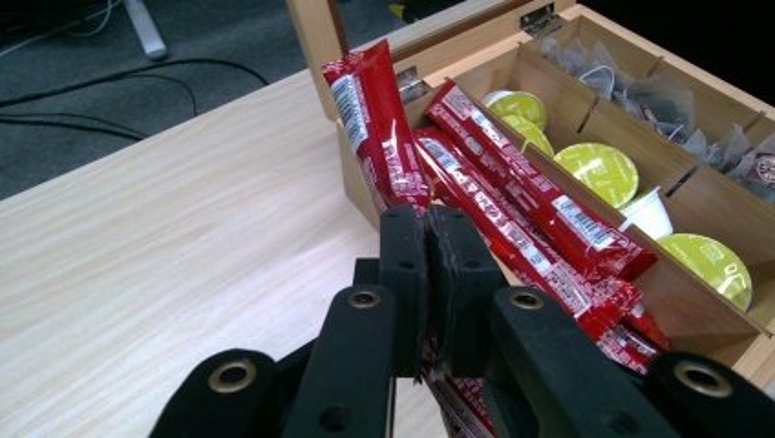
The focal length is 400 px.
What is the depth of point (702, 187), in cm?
22.7
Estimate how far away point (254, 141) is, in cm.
33.0
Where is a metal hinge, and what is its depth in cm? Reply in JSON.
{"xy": [540, 22], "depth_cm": 29.7}
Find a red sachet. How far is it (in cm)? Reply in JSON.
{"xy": [359, 75], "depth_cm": 14.7}
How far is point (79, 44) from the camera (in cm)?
143.3
